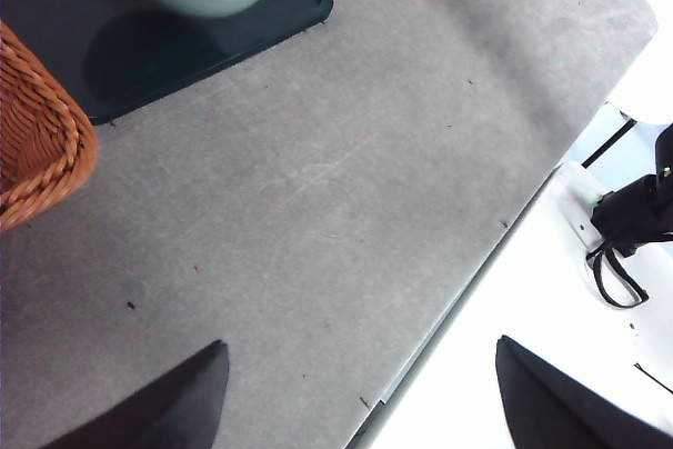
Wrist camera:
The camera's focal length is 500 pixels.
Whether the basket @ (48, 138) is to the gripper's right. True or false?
false
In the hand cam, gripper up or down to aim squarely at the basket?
up
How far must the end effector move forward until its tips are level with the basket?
around 15.5 cm
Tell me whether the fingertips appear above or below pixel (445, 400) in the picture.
above
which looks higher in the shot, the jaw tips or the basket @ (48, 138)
the basket @ (48, 138)
